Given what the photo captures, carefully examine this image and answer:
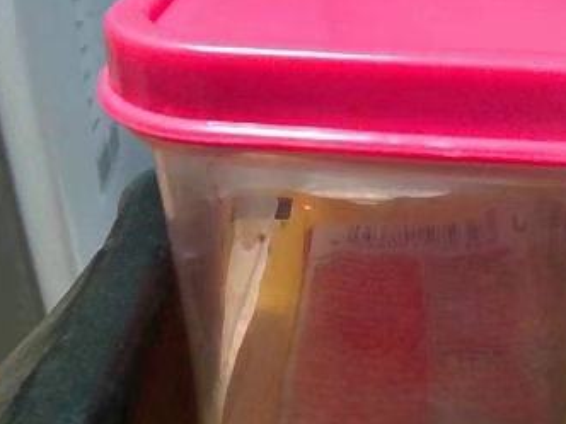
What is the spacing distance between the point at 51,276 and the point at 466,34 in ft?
0.66

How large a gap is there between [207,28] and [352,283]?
3.0 centimetres

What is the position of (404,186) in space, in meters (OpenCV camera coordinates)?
(0.011, -0.002, 0.062)

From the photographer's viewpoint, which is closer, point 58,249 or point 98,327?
point 98,327

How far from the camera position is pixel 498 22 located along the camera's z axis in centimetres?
6.3

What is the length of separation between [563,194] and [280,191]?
1.03 inches

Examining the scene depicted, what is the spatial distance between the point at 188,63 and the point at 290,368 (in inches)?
1.62

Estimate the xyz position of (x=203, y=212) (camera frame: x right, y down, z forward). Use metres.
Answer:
(-0.007, 0.000, 0.067)

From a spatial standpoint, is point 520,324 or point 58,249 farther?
point 58,249

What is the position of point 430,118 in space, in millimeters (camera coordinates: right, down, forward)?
(12, -8, 56)

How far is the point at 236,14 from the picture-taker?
0.215ft

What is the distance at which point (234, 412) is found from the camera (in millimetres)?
88

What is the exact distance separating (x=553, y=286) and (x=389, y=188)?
2.2 centimetres

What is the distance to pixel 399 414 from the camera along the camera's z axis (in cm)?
8.6

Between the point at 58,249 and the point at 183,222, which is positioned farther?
the point at 58,249

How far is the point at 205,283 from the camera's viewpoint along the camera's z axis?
0.239 feet

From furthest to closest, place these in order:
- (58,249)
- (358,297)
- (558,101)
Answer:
(58,249) → (358,297) → (558,101)

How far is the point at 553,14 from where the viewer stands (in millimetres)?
67

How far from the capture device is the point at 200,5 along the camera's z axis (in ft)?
0.23

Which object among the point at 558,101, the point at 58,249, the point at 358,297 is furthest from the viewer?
the point at 58,249

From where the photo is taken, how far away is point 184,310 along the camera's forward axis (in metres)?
0.08

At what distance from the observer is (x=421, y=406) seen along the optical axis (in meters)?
0.09
